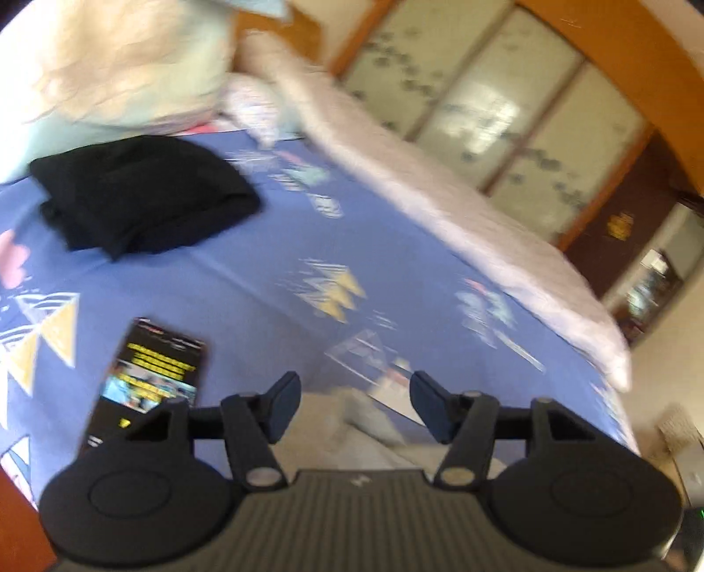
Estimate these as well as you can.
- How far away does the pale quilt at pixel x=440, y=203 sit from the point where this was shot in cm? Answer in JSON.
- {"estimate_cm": 97.9}
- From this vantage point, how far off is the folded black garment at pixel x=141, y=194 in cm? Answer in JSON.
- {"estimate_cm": 26.7}
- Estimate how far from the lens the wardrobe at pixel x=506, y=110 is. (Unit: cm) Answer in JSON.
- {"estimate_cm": 176.6}
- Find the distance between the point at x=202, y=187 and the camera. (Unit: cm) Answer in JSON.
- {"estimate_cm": 35.8}
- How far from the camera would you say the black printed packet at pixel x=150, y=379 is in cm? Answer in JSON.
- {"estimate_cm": 20.5}
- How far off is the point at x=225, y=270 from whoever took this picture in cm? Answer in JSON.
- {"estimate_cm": 35.2}
